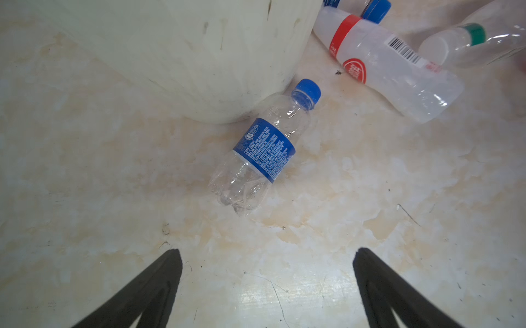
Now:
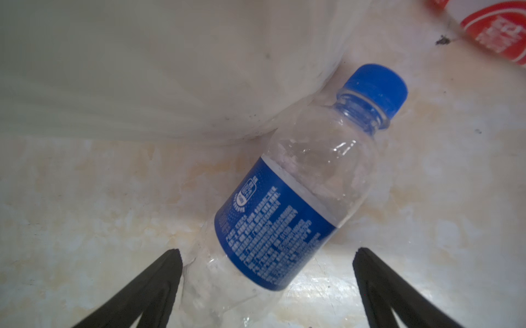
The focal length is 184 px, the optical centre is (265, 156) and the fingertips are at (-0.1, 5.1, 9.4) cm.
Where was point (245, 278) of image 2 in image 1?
[254, 171]
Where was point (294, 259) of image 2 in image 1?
[276, 160]
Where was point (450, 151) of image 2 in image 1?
[345, 124]
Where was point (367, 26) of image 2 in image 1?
[304, 62]
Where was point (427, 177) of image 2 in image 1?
[336, 136]
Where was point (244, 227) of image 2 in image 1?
[253, 145]
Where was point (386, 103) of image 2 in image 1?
[312, 95]
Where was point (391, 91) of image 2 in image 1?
[314, 91]
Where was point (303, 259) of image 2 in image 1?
[280, 161]
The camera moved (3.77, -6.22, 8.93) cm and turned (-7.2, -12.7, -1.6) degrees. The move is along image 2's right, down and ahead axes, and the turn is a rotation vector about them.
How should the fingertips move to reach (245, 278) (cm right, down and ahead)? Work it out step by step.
Match in image 1: (254, 171)
Lens distortion: small
Without the rotation = (254, 171) rotated by (7.2, 12.7, 1.6) degrees = (295, 148)
Parallax in y = 148 - 278 = -130 px
Pixels from centre = 148 - 156 = -8 px
Depth = (focal length · move down - pixels from centre · move ahead) / parallax = (184 · (-6.22) - (-8) · 8.93) / (-130) = (-1144.48 - (-71.44)) / (-130) = -1073.04 / (-130) = 8.3 cm
Right of the camera ≈ -0.9 cm
Down from the camera ≈ 5.2 cm
From the fingertips = (right, down, depth) - fingertips = (-0.9, 5.2, 8.3) - (-0.1, 5.1, 9.4) = (-0.8, 0.1, -1.1) cm
Between the fingers? yes
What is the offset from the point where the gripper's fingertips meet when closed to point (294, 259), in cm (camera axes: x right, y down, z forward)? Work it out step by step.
Match in image 1: (276, 160)
Lens distortion: small
Without the rotation = (276, 160) rotated by (7.2, 12.7, 1.6) degrees = (319, 137)
Parallax in y = 137 - 259 = -122 px
Pixels from centre = 137 - 156 = -19 px
Depth = (focal length · move down - pixels from centre · move ahead) / parallax = (184 · (-6.22) - (-19) · 8.93) / (-122) = (-1144.48 - (-169.67)) / (-122) = -974.81 / (-122) = 8.0 cm
Right of the camera ≈ 1.2 cm
Down from the camera ≈ 4.2 cm
From the fingertips = (right, down, depth) - fingertips = (1.2, 4.2, 8.0) - (-0.1, 5.1, 9.4) = (1.3, -0.9, -1.4) cm
Between the fingers? maybe
